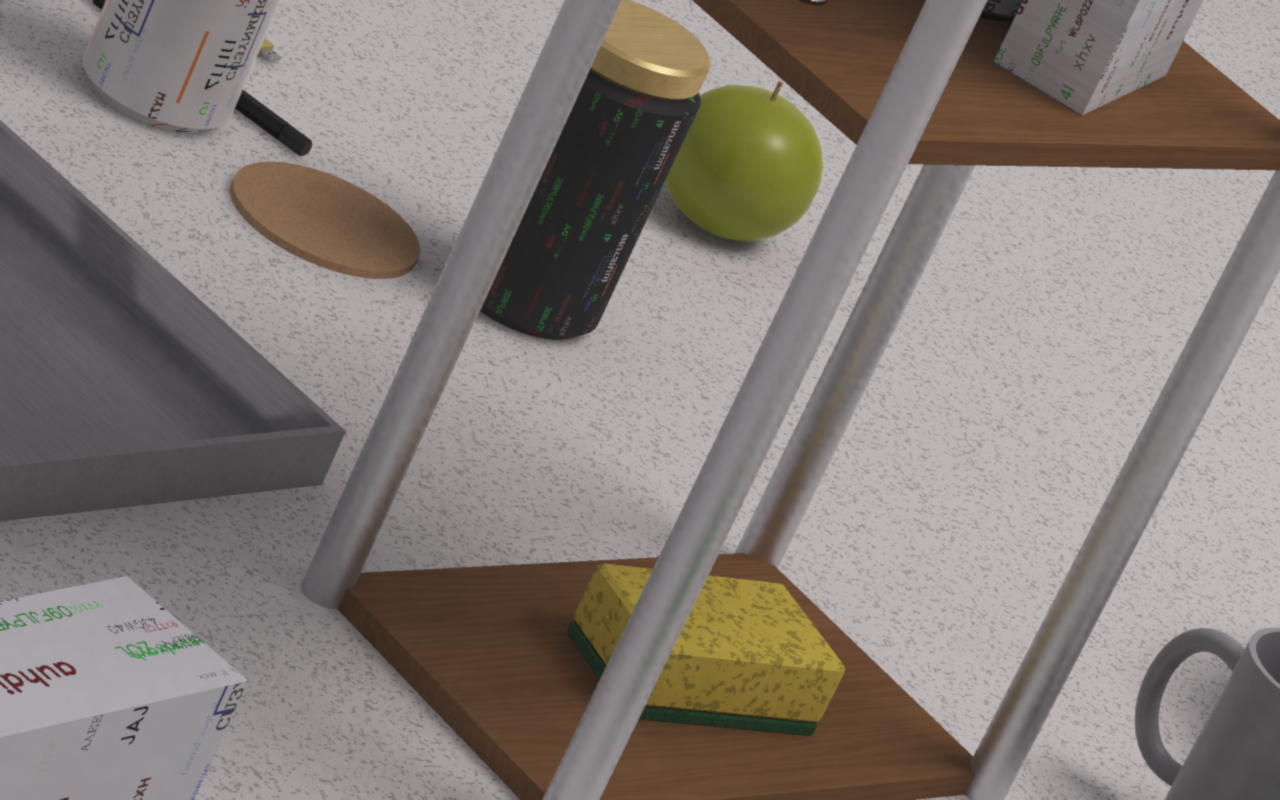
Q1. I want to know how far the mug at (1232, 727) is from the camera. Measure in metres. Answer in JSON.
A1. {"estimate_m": 2.35}

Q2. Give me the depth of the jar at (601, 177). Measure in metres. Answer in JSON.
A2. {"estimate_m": 2.54}

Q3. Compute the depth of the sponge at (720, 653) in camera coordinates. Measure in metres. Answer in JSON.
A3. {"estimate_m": 2.29}

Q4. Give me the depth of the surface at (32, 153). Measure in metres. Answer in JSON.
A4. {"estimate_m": 2.47}

